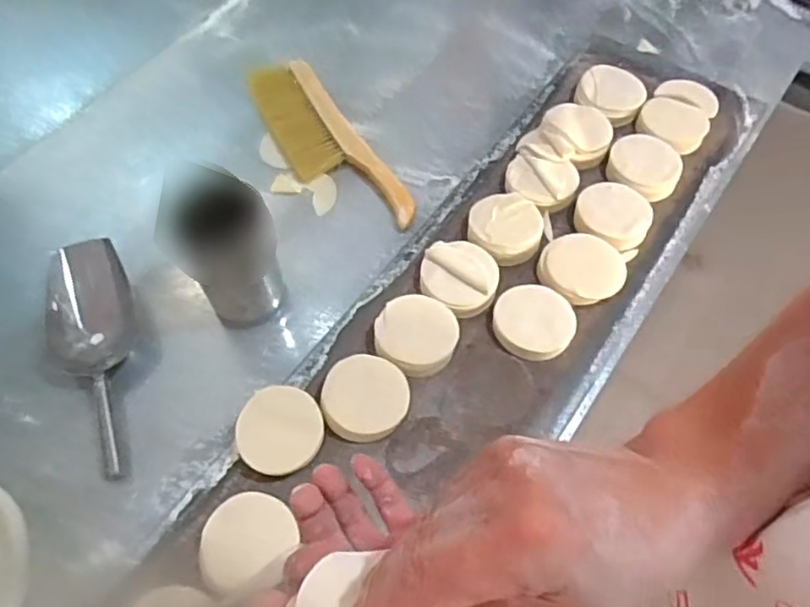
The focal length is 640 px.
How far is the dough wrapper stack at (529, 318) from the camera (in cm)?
72.3
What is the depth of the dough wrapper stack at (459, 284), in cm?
74.3
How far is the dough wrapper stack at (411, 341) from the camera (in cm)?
70.4
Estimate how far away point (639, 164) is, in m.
0.819
